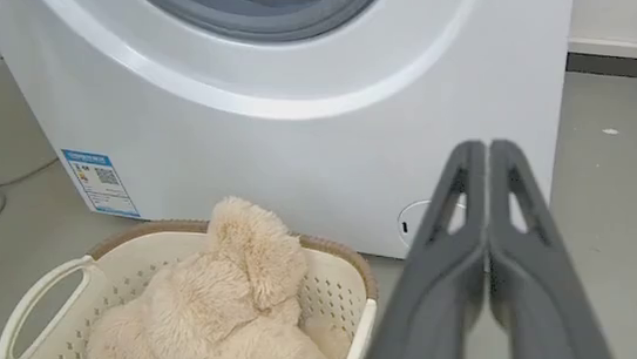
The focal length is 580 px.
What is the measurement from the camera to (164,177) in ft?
2.530

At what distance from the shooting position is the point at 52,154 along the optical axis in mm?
1069

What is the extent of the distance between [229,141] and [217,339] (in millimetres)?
216

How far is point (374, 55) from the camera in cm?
54.6

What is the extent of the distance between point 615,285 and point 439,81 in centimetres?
37.0

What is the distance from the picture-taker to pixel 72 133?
780mm

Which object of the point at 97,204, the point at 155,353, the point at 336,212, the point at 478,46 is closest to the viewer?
the point at 478,46

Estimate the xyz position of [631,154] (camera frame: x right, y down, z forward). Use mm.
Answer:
(485, -35, 822)

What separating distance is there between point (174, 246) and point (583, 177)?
0.557 meters

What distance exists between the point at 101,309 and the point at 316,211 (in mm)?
230

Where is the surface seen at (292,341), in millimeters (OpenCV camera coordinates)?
(-20, 148, 571)

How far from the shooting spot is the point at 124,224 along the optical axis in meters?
0.904

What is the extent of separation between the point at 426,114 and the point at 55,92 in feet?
1.425

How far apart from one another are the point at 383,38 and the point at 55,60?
0.373 m

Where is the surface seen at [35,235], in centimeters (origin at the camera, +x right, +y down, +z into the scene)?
(-38.1, 7.3, 93.3)

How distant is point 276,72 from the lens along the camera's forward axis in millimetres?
609

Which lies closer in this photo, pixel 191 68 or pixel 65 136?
pixel 191 68

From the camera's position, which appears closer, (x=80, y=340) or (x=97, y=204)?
(x=80, y=340)

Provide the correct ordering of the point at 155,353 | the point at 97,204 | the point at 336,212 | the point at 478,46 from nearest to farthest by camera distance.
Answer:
the point at 478,46 < the point at 155,353 < the point at 336,212 < the point at 97,204

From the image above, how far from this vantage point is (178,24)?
0.619m

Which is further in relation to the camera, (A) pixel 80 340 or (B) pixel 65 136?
(B) pixel 65 136

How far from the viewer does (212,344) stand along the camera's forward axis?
570 mm

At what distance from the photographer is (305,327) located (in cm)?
63.4
